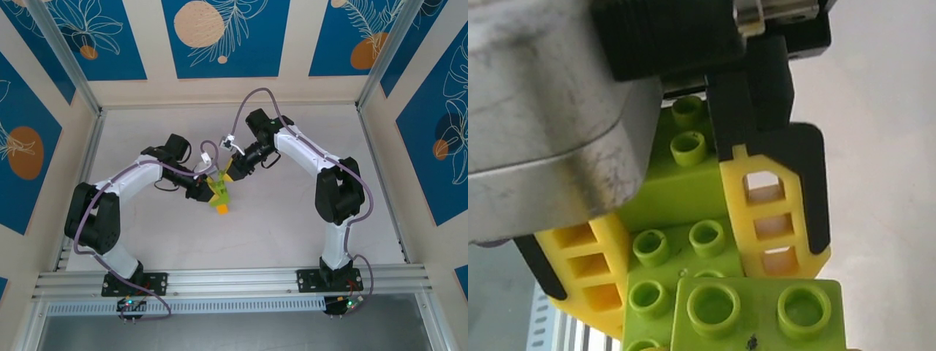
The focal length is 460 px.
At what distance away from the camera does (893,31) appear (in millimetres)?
310

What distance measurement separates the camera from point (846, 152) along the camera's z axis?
0.296m

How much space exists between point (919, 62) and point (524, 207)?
291 millimetres

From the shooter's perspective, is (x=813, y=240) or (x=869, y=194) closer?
(x=813, y=240)

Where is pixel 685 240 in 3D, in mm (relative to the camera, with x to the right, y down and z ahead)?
(-5, 18, 129)

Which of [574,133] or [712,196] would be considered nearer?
[574,133]

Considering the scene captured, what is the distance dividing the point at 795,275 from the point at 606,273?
5.3 centimetres

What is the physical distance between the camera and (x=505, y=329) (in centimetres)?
48.0

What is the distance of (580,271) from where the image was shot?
13.0 cm

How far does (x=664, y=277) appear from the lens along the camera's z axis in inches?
4.87

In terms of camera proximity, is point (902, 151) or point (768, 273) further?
point (902, 151)

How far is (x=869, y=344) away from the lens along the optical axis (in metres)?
0.238

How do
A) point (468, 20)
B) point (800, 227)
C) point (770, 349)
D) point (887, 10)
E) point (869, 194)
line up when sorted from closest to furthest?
1. point (468, 20)
2. point (770, 349)
3. point (800, 227)
4. point (869, 194)
5. point (887, 10)

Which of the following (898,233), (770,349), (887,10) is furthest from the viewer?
(887,10)

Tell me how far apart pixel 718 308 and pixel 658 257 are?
44 millimetres

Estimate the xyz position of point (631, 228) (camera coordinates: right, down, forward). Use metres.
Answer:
(-0.020, 0.015, 0.132)

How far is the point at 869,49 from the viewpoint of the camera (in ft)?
1.038

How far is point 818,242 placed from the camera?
121 mm

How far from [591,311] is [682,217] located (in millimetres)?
39

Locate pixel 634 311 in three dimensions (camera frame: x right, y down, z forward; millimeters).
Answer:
(-17, 35, 116)

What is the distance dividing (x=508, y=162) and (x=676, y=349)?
46 mm

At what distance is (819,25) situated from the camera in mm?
123

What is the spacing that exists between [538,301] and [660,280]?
378 mm
